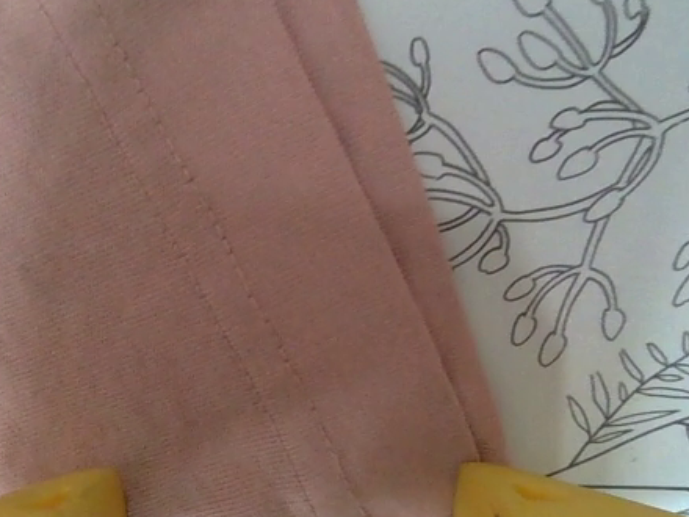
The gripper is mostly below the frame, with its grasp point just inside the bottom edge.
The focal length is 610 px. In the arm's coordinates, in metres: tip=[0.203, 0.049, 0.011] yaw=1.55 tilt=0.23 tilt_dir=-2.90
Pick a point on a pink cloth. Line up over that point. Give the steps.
Pink cloth: at (105, 213)
Spot straight below the gripper: (290, 485)
Offset right in the image ≈ -0.026 m
Offset up in the image ≈ 0.043 m
Image right, in the arm's axes = (cos(yaw), sin(yaw)) = (cos(1.55), sin(1.55)) = (0.021, 1.000)
Image up, in the arm's axes = (-sin(yaw), cos(yaw)) = (-1.000, 0.021)
Move = offset right × image right + offset up × image up = -0.026 × (0.021, 1.000) + 0.043 × (-1.000, 0.021) = (-0.044, -0.025) m
Target = tip + move = (0.203, 0.049) + (-0.044, -0.025) = (0.159, 0.024) m
Length of the move = √((-0.044)² + (-0.025)²) = 0.051 m
Lined up before moving (within 0.02 m)? 0.051 ≥ 0.02, so no
